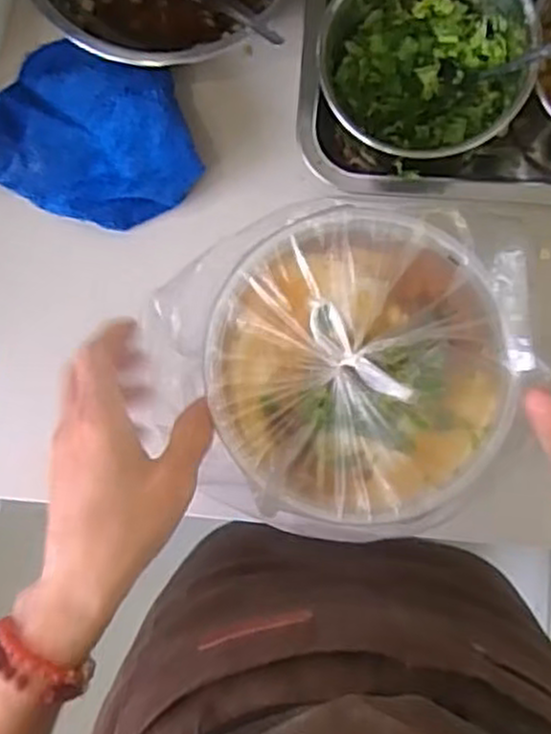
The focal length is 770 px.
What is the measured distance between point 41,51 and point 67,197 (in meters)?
0.110

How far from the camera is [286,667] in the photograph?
0.408 meters

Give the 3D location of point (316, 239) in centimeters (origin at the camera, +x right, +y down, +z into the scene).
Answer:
(2.0, -6.2, 37.2)

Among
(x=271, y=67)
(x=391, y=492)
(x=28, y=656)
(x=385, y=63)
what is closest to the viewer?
(x=28, y=656)

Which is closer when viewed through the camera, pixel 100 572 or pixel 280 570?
pixel 100 572

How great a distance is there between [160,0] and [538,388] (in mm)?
369

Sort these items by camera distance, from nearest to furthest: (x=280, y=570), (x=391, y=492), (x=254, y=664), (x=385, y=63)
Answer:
(x=391, y=492), (x=254, y=664), (x=385, y=63), (x=280, y=570)

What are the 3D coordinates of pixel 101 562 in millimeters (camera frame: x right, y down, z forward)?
(-70, 79, 314)

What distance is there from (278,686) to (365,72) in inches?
14.09

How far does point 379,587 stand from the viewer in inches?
22.40

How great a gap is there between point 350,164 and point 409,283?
0.162 m

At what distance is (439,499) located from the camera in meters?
0.362

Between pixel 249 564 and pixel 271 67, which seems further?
pixel 249 564

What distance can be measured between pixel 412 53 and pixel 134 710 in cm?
43.0

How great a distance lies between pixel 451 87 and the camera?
0.488 meters

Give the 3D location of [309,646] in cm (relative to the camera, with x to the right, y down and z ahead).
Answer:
(1.8, 14.8, 41.7)

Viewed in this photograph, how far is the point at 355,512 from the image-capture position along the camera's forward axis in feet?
1.201

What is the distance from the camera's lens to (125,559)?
31.6 cm

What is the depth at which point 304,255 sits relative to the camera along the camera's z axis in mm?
373

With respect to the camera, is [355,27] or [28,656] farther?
[355,27]

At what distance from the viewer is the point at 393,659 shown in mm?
410

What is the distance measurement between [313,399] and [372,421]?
0.029 m

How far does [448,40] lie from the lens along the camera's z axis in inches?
19.11
